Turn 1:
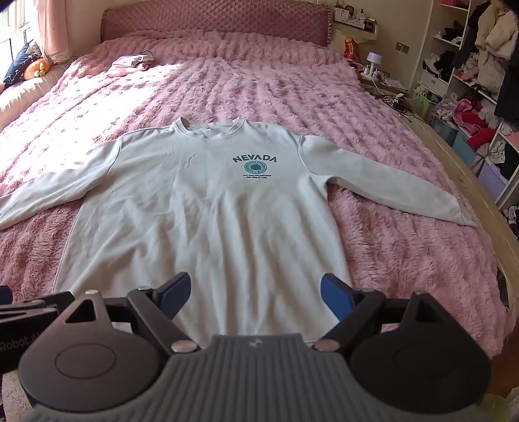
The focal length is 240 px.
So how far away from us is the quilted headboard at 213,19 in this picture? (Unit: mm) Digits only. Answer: 1538
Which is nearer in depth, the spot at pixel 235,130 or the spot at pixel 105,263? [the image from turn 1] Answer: spot at pixel 105,263
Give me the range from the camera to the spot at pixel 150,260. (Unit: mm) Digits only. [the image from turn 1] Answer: 357
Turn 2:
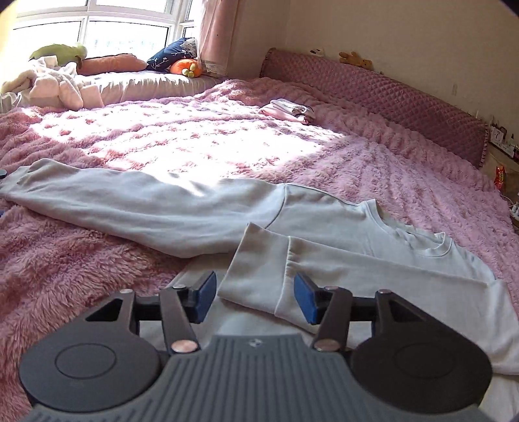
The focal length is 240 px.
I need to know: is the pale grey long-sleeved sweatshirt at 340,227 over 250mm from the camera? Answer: yes
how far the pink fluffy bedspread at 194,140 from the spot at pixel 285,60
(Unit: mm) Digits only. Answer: 1836
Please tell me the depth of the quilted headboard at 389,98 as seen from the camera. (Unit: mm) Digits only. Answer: 1553
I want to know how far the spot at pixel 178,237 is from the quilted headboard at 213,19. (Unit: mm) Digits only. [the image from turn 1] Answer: 2070
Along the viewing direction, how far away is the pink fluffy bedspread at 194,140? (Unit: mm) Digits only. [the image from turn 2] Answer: 586
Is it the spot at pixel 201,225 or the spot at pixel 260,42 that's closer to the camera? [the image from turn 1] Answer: spot at pixel 201,225
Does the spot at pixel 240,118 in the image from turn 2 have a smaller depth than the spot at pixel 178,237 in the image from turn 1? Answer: no
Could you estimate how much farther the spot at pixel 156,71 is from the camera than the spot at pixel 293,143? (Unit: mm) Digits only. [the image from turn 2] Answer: 637
